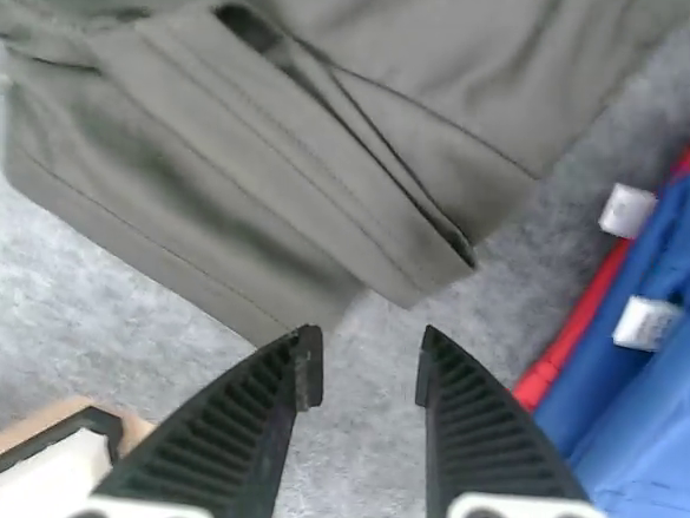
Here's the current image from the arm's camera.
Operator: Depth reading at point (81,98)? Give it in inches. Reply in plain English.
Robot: Looks like 6.4 inches.
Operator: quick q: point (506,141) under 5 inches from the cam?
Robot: no
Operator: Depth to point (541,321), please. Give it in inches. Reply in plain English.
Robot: It's about 7.6 inches away.
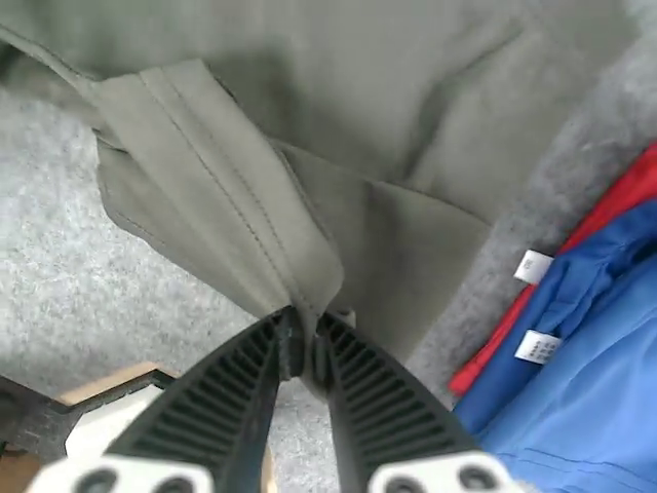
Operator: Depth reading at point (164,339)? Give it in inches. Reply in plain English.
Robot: Looks like 9.7 inches.
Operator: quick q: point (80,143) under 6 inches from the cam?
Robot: no
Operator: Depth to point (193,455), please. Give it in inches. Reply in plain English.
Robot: It's about 3.2 inches away.
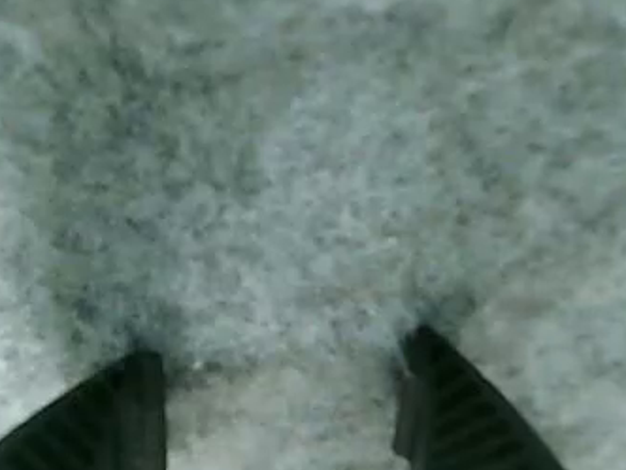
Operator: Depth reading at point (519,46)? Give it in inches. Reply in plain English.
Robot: Looks like 4.8 inches.
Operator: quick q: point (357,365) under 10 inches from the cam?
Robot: yes
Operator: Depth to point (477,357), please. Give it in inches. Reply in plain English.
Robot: It's about 5.9 inches away.
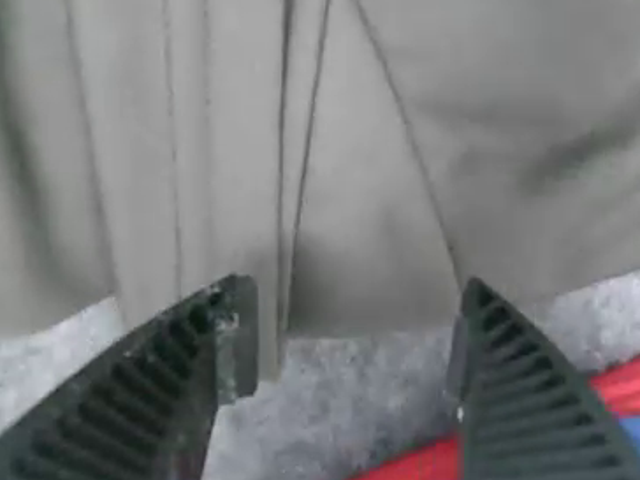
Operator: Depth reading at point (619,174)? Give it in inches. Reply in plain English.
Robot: Looks like 6.6 inches.
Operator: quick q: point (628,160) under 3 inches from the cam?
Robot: no
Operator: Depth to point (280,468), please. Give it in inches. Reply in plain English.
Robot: It's about 7.7 inches away.
